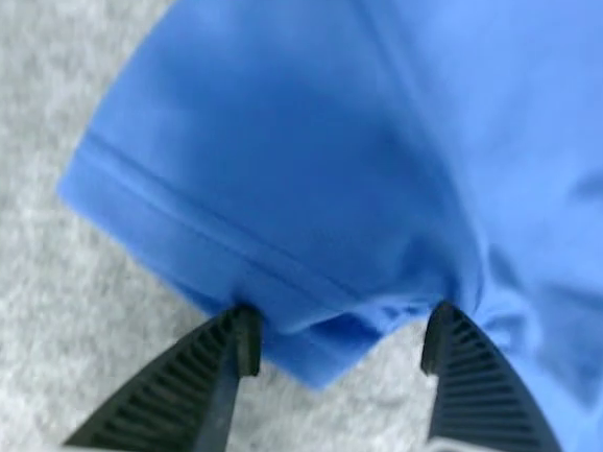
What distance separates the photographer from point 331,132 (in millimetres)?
139

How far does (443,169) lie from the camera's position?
0.463ft

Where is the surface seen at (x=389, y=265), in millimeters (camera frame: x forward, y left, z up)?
(135, -25, -11)

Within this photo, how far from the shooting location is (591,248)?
0.472 feet

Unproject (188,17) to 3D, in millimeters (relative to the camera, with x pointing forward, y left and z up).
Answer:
(137, 32, 60)

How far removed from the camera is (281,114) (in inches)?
5.41

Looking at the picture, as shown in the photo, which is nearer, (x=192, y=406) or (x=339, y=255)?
(x=192, y=406)

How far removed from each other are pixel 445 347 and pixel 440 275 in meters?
0.034

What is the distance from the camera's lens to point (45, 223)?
0.141m

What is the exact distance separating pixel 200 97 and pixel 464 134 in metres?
0.079

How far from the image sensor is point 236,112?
13.6 centimetres

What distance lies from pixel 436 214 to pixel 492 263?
2.3 cm

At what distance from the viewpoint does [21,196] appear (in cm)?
14.0

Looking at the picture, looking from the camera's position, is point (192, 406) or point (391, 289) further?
point (391, 289)

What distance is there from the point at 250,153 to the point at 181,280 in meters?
0.041

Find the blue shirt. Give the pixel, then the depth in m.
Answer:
(320,164), 0.138 m

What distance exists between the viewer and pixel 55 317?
5.53 inches
